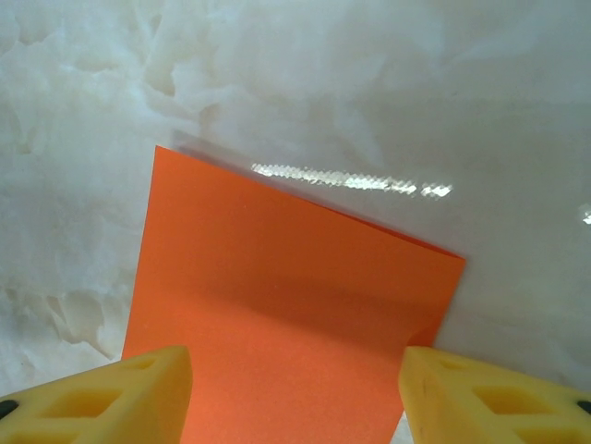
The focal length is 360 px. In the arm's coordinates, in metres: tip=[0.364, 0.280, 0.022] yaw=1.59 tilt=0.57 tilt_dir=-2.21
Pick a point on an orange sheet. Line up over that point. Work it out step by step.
Orange sheet: at (296, 301)
Going straight down, the gripper lands at: (315, 346)
Offset right in the image ≈ -0.005 m
Offset up in the image ≈ 0.012 m
Image right, in the arm's axes = (cos(yaw), sin(yaw)) = (cos(1.59), sin(1.59)) = (-0.019, 1.000)
Image up, in the arm's axes = (-sin(yaw), cos(yaw)) = (-1.000, -0.019)
Move = offset right × image right + offset up × image up = -0.005 × (-0.019, 1.000) + 0.012 × (-1.000, -0.019) = (-0.012, -0.005) m
Goal = tip + move = (0.364, 0.280) + (-0.012, -0.005) = (0.352, 0.275) m
Distance to move = √((-0.012)² + (-0.005)²) = 0.013 m
Already lined up (within 0.02 m)? 0.013 < 0.02, so yes
